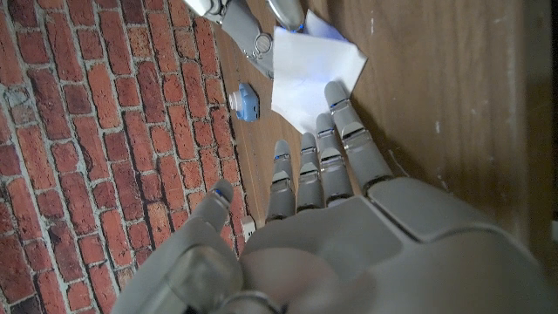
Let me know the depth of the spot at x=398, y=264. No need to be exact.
~5 centimetres

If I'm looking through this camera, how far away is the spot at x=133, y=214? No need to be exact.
~66 centimetres

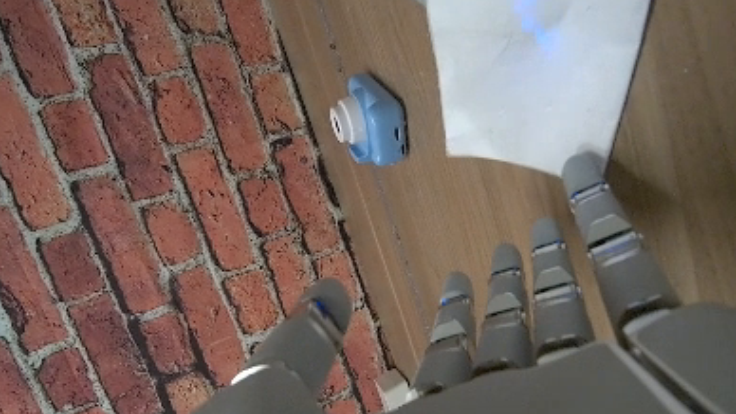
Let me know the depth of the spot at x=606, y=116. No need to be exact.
~16 centimetres

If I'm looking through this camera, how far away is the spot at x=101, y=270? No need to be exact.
~66 centimetres

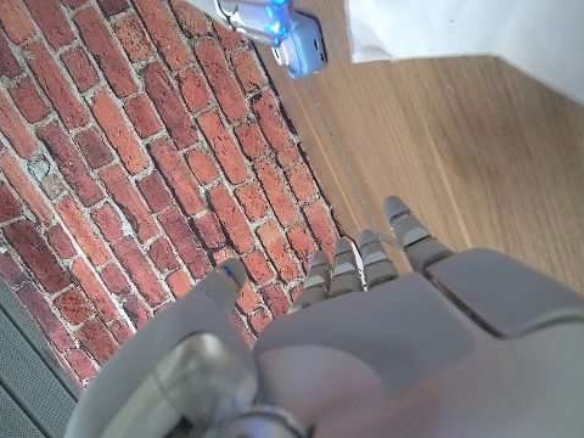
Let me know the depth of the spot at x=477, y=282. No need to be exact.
~7 centimetres

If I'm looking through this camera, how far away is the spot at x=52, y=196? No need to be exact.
~68 centimetres

